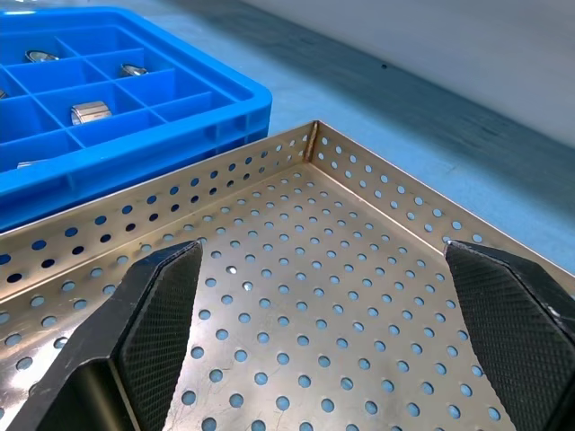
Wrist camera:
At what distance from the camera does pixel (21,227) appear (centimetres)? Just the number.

15.7

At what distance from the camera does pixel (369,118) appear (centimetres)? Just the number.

37.5

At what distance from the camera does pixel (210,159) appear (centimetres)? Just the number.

21.8

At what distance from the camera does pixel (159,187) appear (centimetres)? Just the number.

20.1

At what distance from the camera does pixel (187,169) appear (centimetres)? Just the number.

20.9

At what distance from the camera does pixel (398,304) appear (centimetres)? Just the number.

21.1

